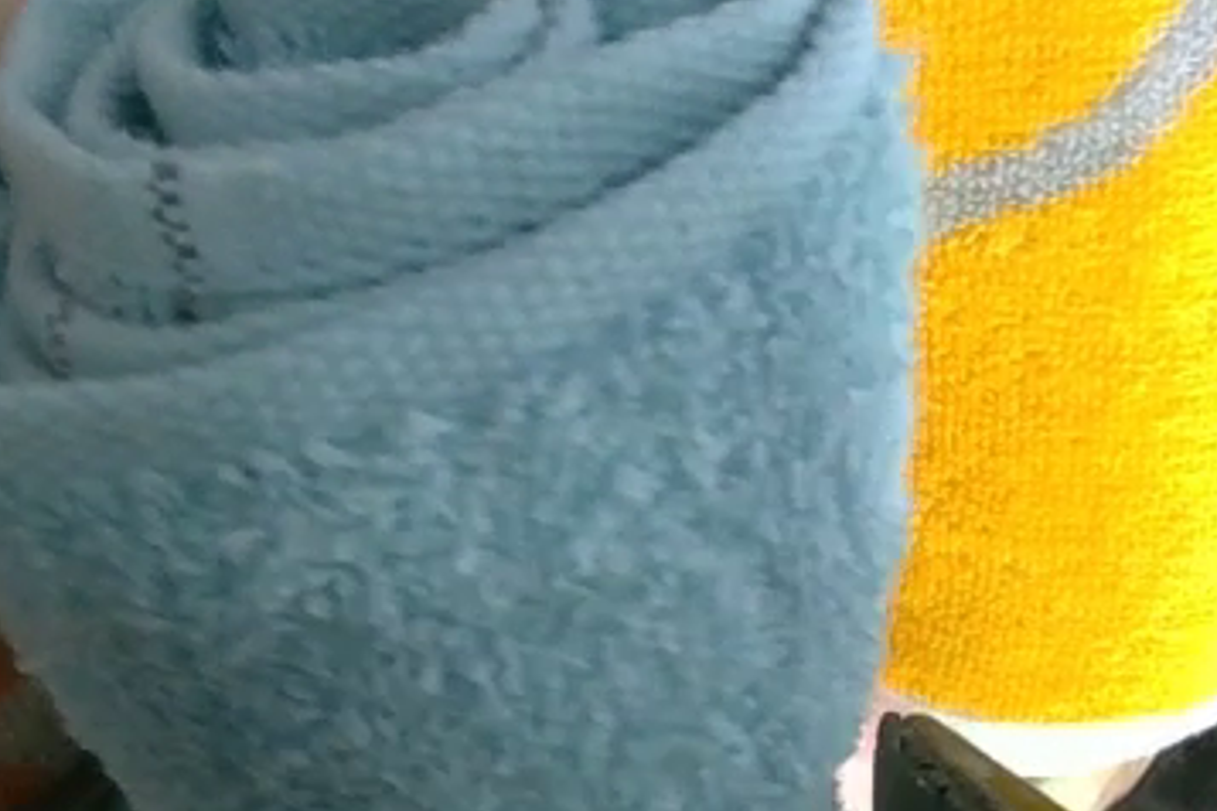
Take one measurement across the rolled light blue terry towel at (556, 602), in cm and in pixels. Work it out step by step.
True size ≈ 5.9 cm
Edge pixels: (1, 621), (890, 591)
Size in pixels = sqrt((890 - 1)^2 + (621 - 591)^2) = 890 px
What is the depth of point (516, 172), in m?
0.080
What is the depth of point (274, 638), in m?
0.087
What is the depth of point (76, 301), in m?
0.084
